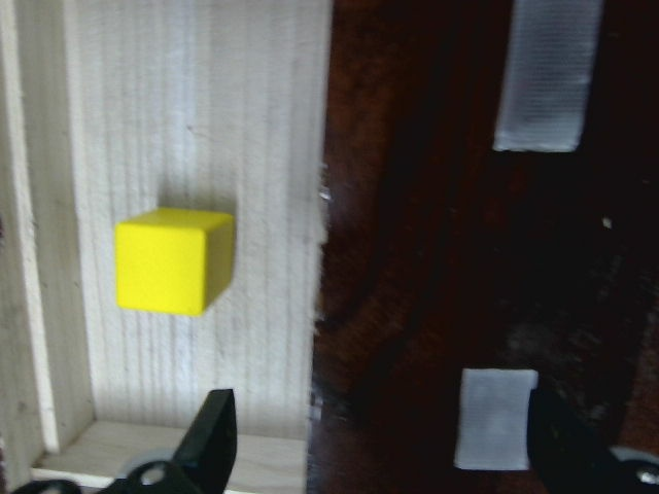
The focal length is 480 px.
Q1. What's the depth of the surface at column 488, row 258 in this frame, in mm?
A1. 202mm

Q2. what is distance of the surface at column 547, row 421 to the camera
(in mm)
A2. 132mm

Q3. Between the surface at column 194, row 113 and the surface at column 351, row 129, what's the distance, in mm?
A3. 124mm

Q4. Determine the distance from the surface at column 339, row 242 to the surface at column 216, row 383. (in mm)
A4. 164mm

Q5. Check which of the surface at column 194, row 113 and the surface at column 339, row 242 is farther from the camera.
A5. the surface at column 194, row 113

